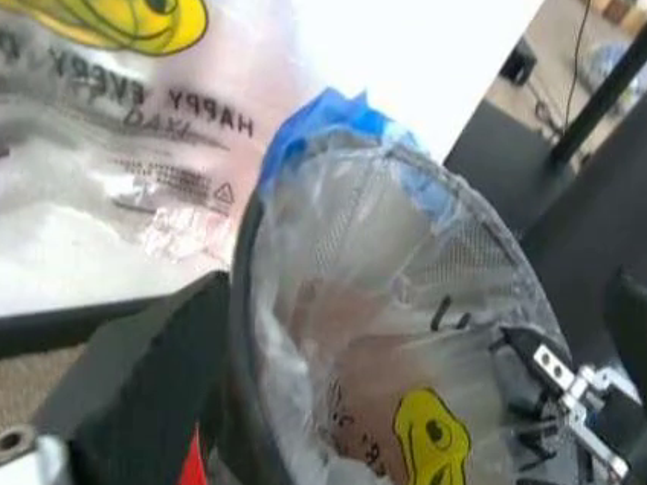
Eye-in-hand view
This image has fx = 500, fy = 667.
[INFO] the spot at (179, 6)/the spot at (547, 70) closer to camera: the spot at (179, 6)
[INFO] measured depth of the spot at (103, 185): 45 cm
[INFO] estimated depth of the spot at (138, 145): 44 cm
